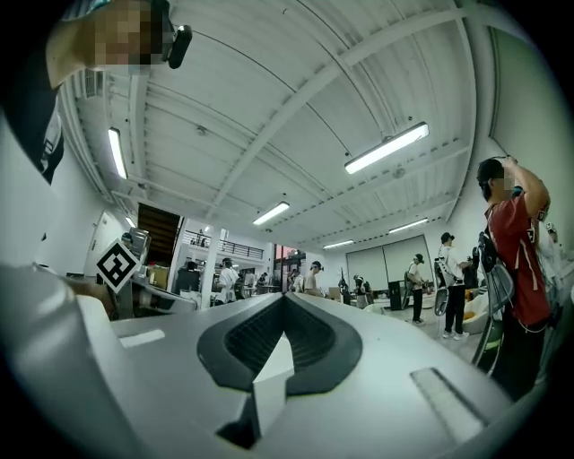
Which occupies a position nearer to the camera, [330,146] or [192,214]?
[330,146]

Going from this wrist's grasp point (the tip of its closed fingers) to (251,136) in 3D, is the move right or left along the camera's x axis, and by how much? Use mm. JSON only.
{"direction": "left", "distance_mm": 479}

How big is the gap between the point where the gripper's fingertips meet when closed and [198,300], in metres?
3.364

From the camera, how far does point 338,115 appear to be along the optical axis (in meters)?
1.300

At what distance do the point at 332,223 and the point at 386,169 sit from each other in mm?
2260

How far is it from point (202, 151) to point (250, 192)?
3.995 ft

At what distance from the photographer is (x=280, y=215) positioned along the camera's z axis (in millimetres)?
3640

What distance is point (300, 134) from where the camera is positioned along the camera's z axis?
5.243ft

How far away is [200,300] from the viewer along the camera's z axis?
2.449 meters

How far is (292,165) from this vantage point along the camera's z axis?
2.090m

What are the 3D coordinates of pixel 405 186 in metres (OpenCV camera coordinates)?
(2.531, -0.848, 2.301)

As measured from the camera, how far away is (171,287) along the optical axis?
259.2 centimetres

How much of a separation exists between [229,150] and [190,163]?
827 mm

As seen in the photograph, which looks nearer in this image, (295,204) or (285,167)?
(285,167)

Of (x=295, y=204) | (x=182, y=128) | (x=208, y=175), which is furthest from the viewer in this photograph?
(x=295, y=204)

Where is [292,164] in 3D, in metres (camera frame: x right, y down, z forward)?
(0.087, -0.997, 2.068)

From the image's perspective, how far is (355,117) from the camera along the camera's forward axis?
129.7 centimetres

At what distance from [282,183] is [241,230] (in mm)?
2472

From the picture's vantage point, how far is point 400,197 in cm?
265.6

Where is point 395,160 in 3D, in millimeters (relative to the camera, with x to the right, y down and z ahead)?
(1794, -1095, 1784)

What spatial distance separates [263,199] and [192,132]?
6.160 ft

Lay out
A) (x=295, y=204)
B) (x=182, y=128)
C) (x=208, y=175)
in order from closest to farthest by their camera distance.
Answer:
(x=182, y=128)
(x=208, y=175)
(x=295, y=204)

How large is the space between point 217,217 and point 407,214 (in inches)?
215.76

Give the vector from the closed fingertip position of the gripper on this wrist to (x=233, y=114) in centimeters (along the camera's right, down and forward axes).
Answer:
(-64.5, -141.6, 119.9)

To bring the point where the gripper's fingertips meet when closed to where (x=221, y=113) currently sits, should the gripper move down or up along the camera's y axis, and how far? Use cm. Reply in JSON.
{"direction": "up", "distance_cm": 143.4}

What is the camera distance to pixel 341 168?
2100mm
